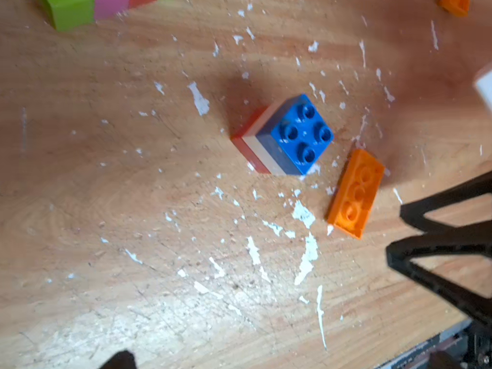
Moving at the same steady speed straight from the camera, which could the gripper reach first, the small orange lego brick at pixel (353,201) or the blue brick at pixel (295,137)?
The blue brick.
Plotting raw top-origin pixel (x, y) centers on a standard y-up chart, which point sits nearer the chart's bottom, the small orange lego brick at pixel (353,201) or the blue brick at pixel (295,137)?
The blue brick.
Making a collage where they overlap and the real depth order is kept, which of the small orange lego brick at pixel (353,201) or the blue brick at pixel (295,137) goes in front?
The blue brick.
